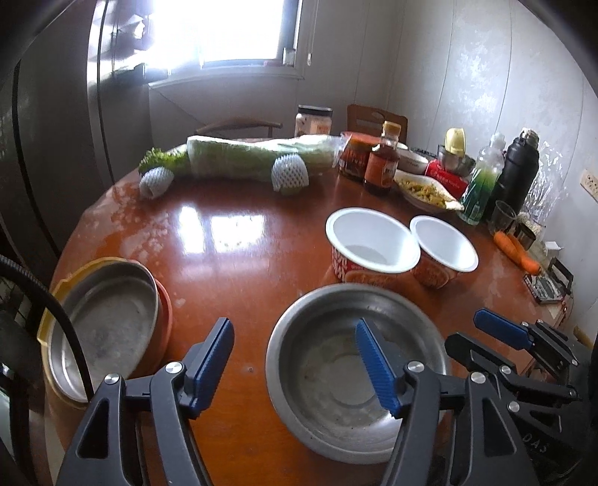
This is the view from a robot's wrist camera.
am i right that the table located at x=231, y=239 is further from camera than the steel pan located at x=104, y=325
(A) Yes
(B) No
(A) Yes

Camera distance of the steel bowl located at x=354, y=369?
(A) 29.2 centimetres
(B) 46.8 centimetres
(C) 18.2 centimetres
(C) 18.2 centimetres

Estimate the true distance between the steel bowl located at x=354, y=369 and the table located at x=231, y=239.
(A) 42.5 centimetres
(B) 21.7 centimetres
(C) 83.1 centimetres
(B) 21.7 centimetres

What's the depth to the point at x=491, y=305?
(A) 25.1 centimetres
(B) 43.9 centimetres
(A) 25.1 centimetres

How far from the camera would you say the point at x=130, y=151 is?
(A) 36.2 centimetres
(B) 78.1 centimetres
(B) 78.1 centimetres

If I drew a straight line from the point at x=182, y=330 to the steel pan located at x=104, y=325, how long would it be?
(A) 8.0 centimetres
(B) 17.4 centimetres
(A) 8.0 centimetres

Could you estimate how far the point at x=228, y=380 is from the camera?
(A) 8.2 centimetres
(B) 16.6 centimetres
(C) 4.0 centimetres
(B) 16.6 centimetres

